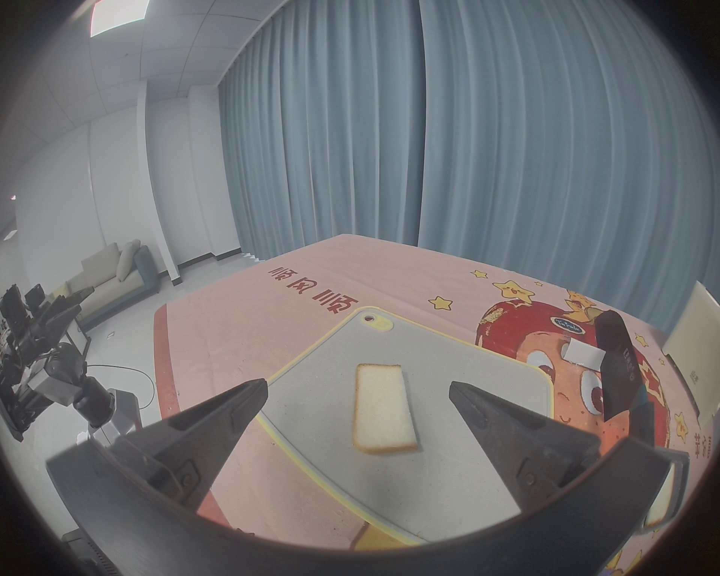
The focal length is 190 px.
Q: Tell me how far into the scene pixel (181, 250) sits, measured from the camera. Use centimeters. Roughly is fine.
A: 248 cm
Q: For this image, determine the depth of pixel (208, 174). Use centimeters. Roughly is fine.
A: 223 cm
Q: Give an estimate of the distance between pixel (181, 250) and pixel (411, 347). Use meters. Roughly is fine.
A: 3.82 m
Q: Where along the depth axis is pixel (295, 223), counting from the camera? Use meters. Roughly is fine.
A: 1.68 m
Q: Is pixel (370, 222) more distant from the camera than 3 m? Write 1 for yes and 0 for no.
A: 0
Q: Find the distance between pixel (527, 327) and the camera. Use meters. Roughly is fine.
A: 0.22 m
